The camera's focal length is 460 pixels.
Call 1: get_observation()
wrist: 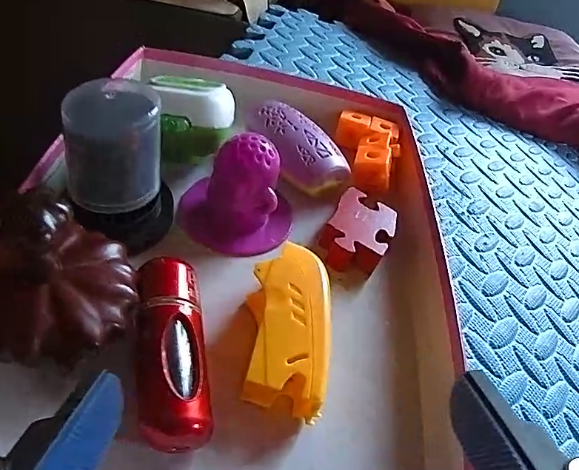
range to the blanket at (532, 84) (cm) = 45.0
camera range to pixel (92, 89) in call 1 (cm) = 16.9
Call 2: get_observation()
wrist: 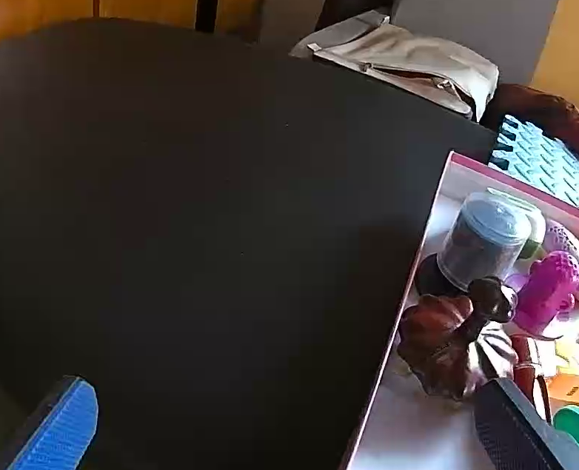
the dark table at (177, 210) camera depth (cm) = 33.0
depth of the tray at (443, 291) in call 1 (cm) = 19.1
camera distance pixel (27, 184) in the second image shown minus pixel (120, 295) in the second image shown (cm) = 6.7
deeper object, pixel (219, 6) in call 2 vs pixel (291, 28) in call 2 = pixel (291, 28) in call 2
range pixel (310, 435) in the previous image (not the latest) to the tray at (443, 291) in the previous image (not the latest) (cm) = 8.5
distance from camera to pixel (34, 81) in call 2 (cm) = 47.9
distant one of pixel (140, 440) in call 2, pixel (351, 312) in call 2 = pixel (351, 312) in call 2
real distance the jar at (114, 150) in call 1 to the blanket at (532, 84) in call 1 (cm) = 47.2
